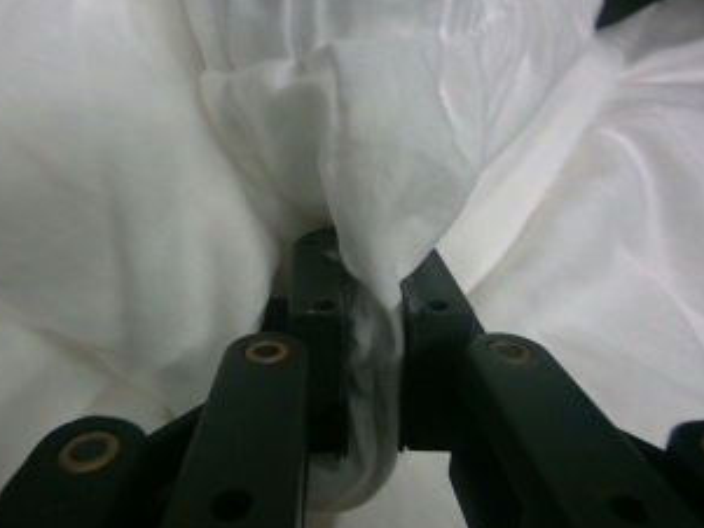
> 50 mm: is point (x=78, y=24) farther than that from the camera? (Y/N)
Y
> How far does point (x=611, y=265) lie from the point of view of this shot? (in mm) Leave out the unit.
170
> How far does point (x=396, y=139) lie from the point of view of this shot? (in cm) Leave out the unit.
9.3
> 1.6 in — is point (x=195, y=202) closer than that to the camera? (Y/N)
N
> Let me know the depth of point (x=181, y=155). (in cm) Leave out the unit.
9.9
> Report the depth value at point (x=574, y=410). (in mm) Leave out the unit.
61
